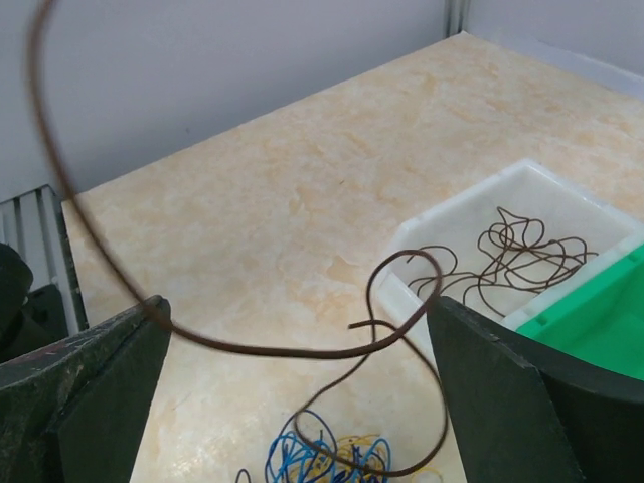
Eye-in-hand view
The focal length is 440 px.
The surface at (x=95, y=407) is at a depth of 94 millimetres.
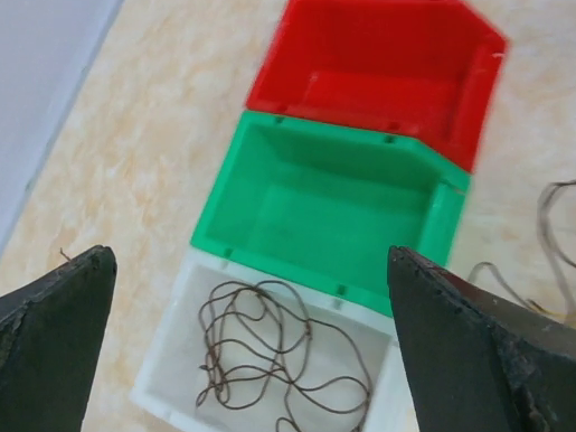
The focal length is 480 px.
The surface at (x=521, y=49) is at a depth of 422 millimetres.
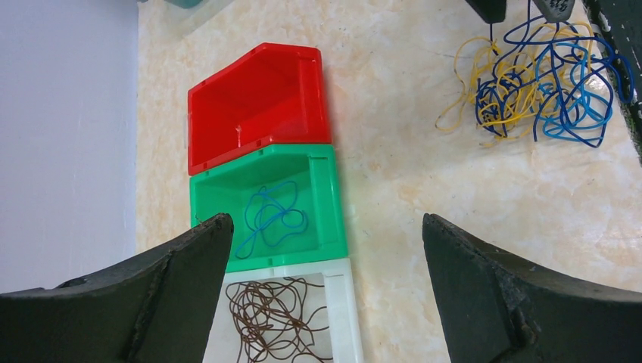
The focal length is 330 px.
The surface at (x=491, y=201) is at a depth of 288 millimetres.
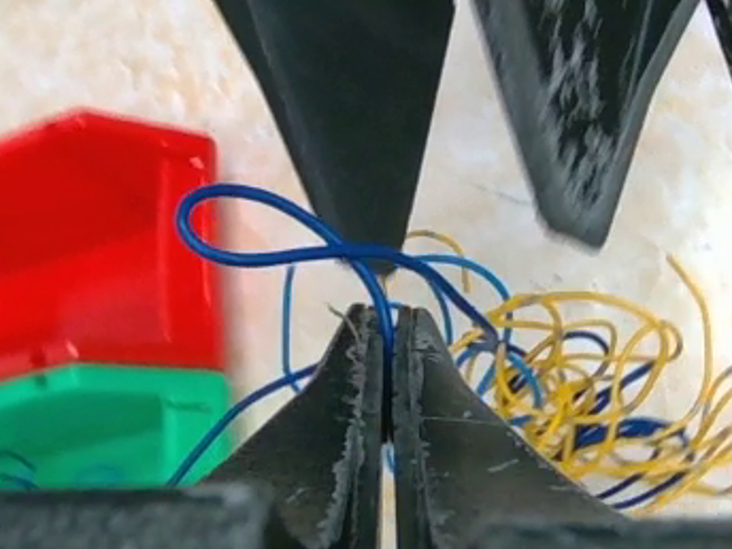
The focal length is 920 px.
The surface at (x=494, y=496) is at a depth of 77 millimetres.
